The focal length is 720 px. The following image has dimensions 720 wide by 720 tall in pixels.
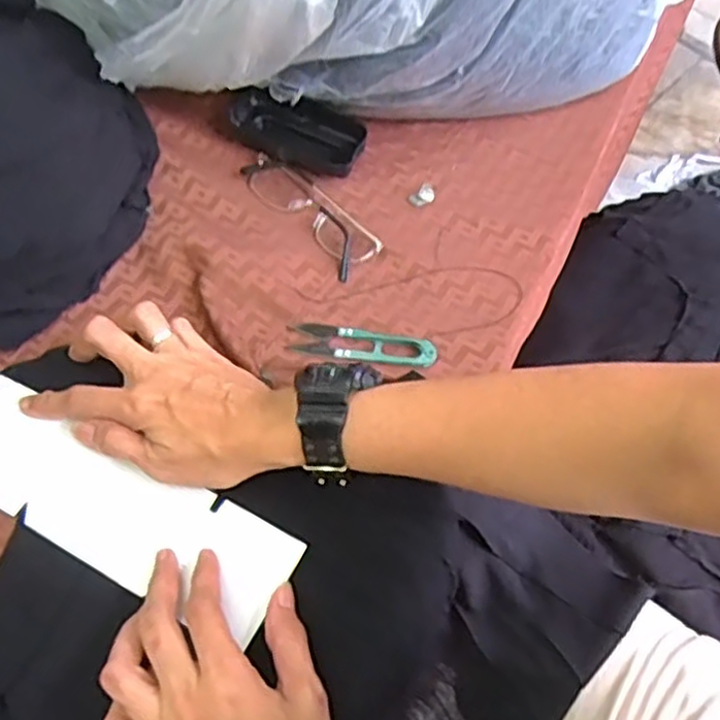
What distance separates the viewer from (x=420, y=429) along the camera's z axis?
380 mm

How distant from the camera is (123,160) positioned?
1.757 feet

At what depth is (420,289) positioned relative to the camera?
53.1cm

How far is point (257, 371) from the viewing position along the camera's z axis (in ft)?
1.567

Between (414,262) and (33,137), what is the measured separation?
272mm

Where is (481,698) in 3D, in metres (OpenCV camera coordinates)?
(0.085, 0.239, 0.510)

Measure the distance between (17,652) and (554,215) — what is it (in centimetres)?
46.9

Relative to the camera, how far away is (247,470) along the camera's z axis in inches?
16.45

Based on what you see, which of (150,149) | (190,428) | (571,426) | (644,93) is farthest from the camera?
(644,93)

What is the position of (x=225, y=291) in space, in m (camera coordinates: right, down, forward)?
(-0.094, -0.048, 0.502)

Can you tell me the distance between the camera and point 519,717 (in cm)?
49.3

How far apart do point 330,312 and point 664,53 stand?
27.05 inches

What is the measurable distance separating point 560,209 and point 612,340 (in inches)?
5.37

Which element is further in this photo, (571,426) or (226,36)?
(226,36)

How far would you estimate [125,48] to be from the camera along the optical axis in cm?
49.4

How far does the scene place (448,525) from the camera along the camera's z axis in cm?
44.5

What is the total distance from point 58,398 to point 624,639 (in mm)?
411

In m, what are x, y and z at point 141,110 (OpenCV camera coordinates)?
(-0.175, -0.200, 0.581)

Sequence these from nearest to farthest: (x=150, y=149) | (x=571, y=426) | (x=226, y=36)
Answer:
(x=571, y=426) → (x=226, y=36) → (x=150, y=149)

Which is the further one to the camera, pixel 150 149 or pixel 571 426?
pixel 150 149

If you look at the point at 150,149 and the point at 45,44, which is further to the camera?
the point at 150,149

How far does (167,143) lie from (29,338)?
0.197 metres

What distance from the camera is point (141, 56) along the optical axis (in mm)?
499
